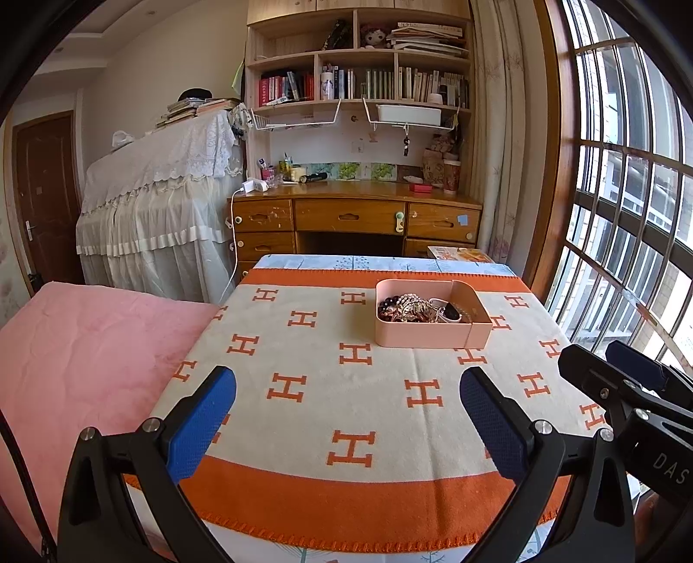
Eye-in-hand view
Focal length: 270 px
point-to-point distance the surface at (484,221)–the surface at (254,224): 1047 millimetres
point-to-point distance the surface at (383,152)–the surface at (140,157): 1532 millimetres
point-to-point distance the surface at (430,434)–the surface at (468,349): 164 millimetres
